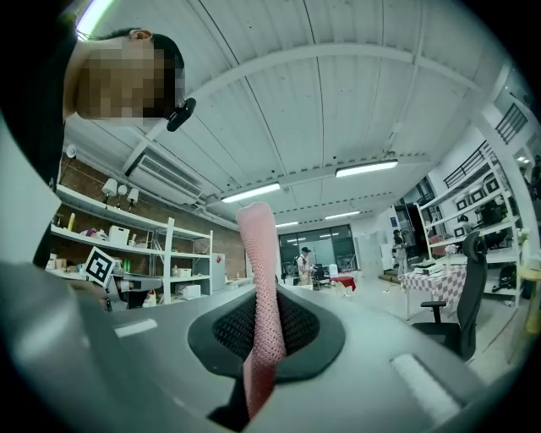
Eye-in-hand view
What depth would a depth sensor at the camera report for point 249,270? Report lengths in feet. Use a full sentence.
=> In camera coordinates, point 249,270 has a depth of 16.5 feet.
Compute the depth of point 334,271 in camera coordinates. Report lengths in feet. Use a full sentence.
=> The camera sees point 334,271 at a depth of 14.7 feet.
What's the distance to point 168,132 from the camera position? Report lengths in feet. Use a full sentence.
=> The photo places point 168,132 at a depth of 4.1 feet.
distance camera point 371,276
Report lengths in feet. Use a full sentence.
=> The distance between the lens and point 371,276 is 12.6 feet.
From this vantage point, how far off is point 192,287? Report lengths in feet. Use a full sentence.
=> Looking through the camera, point 192,287 is about 6.4 feet away.
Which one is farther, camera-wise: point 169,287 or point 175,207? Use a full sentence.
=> Of the pair point 169,287 and point 175,207, the one farther out is point 175,207.
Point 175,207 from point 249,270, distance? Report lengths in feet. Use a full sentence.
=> distance from point 175,207 to point 249,270 is roughly 12.1 feet
